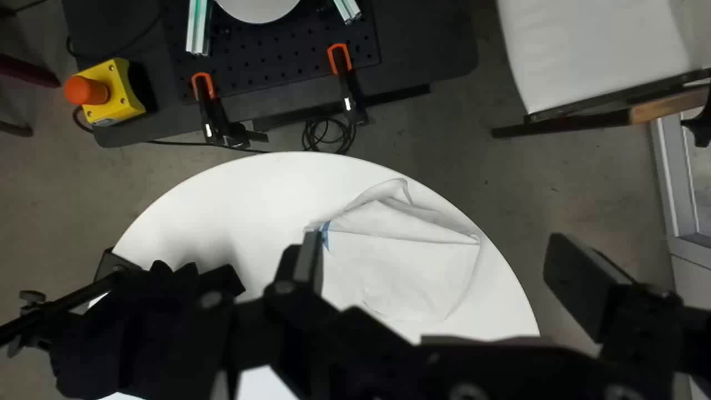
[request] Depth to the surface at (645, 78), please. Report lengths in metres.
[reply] ~0.879 m
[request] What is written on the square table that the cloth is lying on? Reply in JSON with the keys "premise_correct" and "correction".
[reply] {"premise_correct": false, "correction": "The table under the cloth is rounded, not square, and no writing is visible on it."}
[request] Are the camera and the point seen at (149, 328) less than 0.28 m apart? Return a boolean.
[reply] false
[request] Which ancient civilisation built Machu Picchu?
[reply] The Inca
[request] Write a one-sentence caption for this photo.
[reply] A white cloth lies on a round white table beneath a robot's dark gripper.
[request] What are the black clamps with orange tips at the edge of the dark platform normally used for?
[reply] Holding things firmly in place
